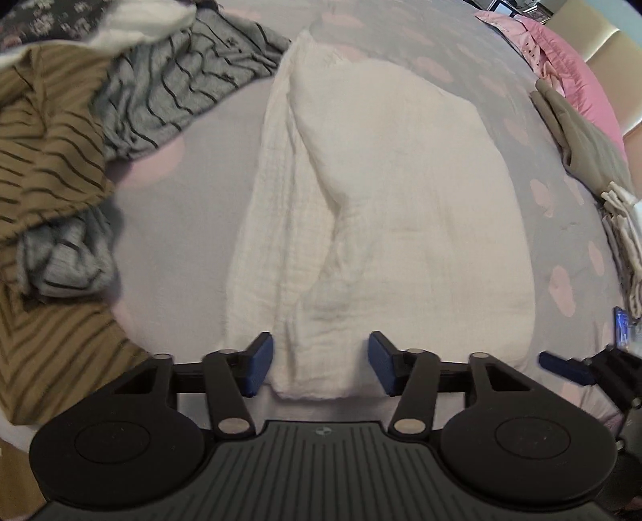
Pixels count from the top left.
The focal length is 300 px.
which farther the surface at <380, 346> or the surface at <364, 38> - The surface at <364, 38>.
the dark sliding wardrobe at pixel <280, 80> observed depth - Not in frame.
depth at the surface at <241, 222> - 209 mm.
the white muslin cloth at pixel <401, 192> depth - 206 mm.
